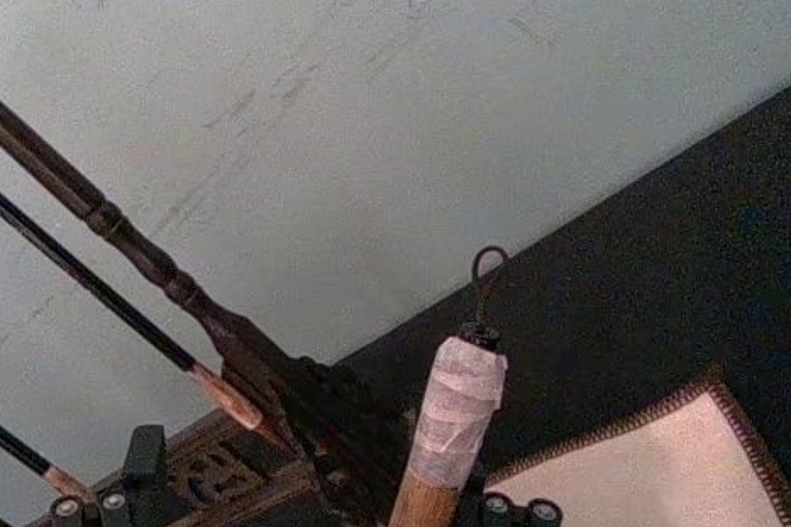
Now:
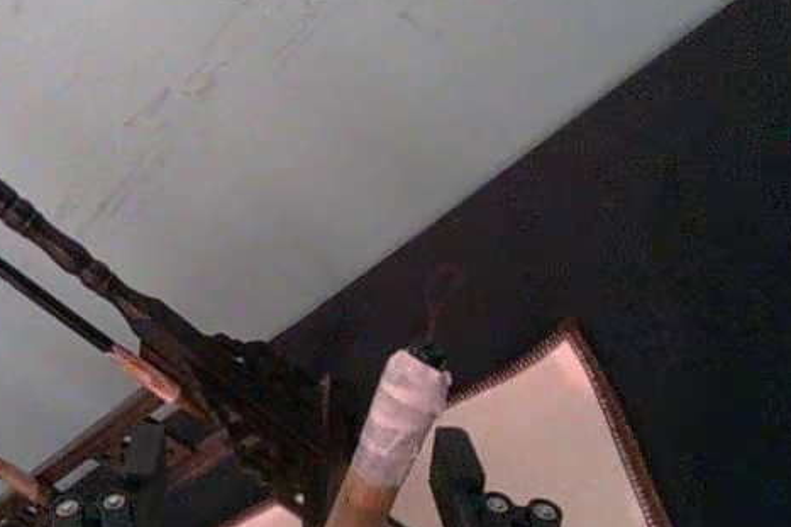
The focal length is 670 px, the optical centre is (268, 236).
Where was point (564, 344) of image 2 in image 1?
[704, 397]
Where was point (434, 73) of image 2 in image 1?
[544, 86]
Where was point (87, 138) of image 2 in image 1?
[165, 138]
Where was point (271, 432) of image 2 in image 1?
[357, 468]
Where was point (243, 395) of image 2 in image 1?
[329, 426]
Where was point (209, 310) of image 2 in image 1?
[277, 325]
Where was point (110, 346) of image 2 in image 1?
[192, 365]
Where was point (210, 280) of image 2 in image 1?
[282, 293]
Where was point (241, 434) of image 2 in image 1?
[327, 469]
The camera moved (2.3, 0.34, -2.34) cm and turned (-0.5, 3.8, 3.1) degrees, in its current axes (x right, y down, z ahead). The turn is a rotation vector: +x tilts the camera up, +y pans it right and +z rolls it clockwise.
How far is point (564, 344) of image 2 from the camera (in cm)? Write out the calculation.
In image 1: (704, 397)
Lens distortion: small
Without the rotation = (704, 397) rotated by (0.5, -3.8, -3.1) degrees = (650, 363)
Shift in x = 650 - 564 = 86 px
Pixels from centre = 650 - 268 = 382 px
Depth = (focal length * move right - pixels from centre * move ahead) / shift = (670 * 2.3 - 382 * (-2.34)) / 86 = (1541 - (-893.88)) / 86 = 2434.88 / 86 = 28.3 cm
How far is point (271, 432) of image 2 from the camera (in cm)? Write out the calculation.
In image 1: (357, 468)
Lens distortion: small
Without the rotation = (357, 468) rotated by (0.5, -3.8, -3.1) degrees = (324, 456)
Shift in x = 324 - 271 = 53 px
Pixels from centre = 324 - 268 = 56 px
Depth = (focal length * move right - pixels from centre * move ahead) / shift = (670 * 2.3 - 56 * (-2.34)) / 53 = (1541 - (-131.04)) / 53 = 1672.04 / 53 = 31.5 cm
